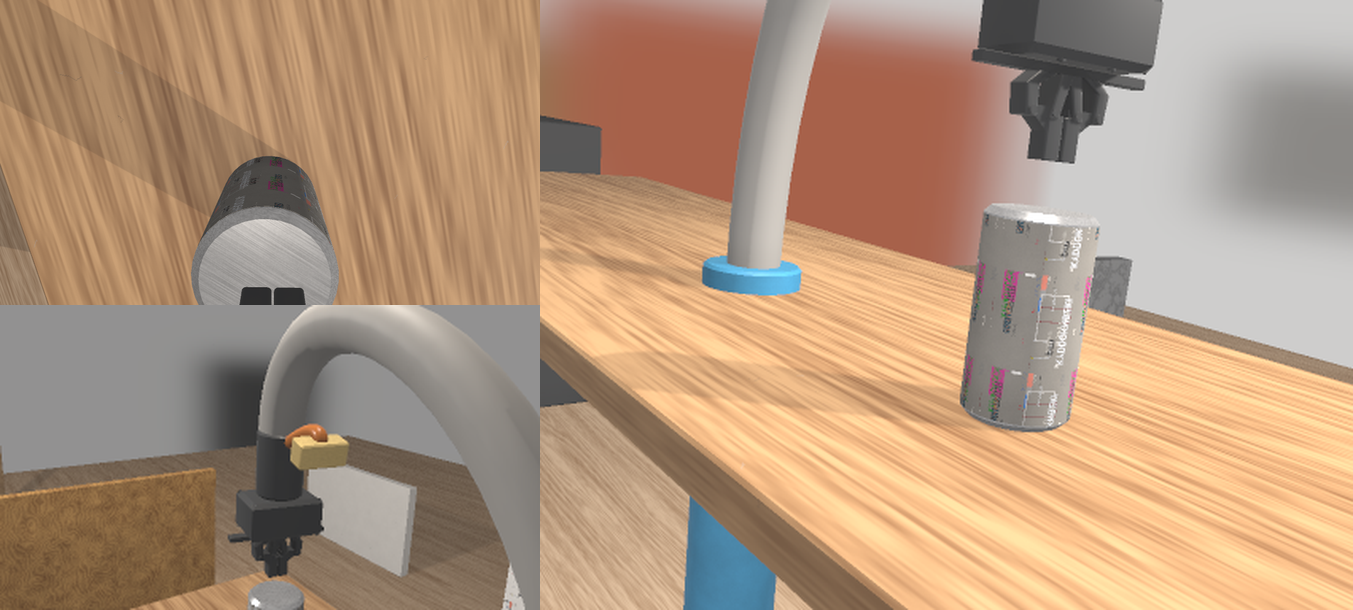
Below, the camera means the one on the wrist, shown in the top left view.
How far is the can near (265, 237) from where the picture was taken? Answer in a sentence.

I'd say 18.5 cm.

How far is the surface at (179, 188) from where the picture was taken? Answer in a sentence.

I'd say 30.9 cm.

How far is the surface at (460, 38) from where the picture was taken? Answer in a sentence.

I'd say 28.6 cm.

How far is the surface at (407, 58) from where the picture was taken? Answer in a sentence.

I'd say 28.9 cm.

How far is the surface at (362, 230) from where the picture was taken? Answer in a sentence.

I'd say 31.2 cm.

